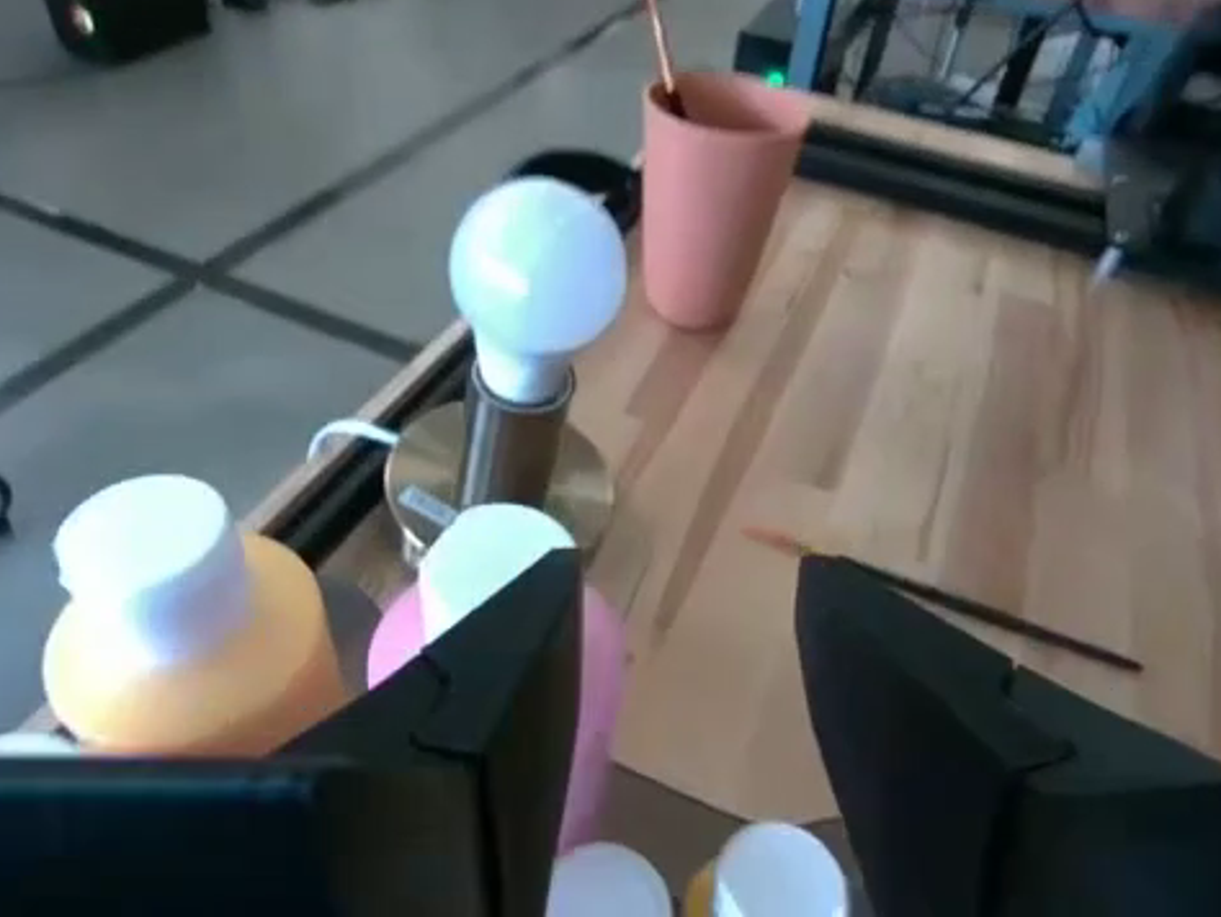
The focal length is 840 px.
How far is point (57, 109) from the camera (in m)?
2.59
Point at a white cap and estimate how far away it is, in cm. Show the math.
Location: (148, 544)
Endpoints: (114, 485), (199, 656)
Size in pixels = sqrt((199 - 114)^2 + (656 - 485)^2) = 191 px
Actual size: about 3.3 cm
Distance from the camera = focal length * actual size / size in pixels = 840 * 3.3 / 191 = 14.5 cm
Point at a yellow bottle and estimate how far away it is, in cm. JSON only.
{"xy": [189, 650], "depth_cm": 14.5}
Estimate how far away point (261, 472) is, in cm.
152.2
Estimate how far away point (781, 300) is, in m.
0.52
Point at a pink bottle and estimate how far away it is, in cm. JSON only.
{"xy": [498, 539], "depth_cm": 14.6}
